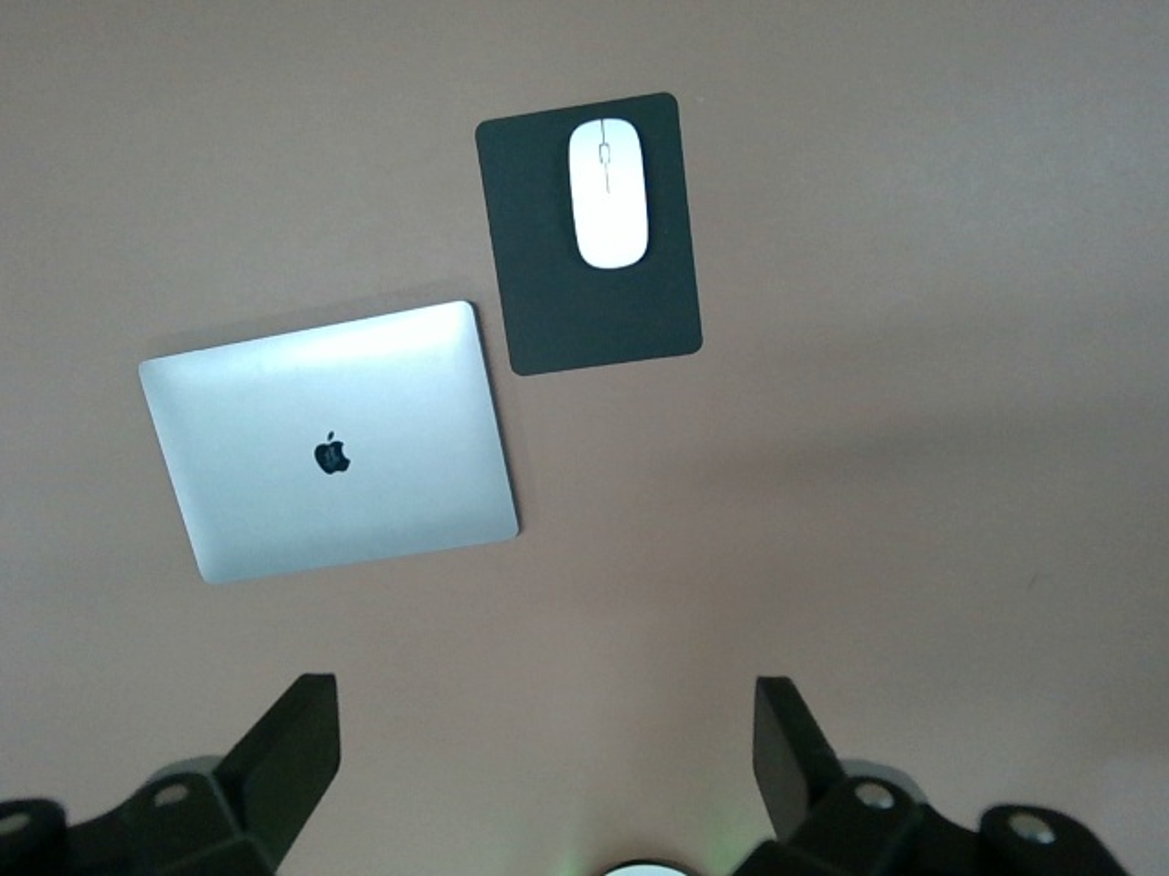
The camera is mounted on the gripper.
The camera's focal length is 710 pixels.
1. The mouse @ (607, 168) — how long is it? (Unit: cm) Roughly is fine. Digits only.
12
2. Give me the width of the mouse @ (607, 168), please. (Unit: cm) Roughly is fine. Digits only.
6
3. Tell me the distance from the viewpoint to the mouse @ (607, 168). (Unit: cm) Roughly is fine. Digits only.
55
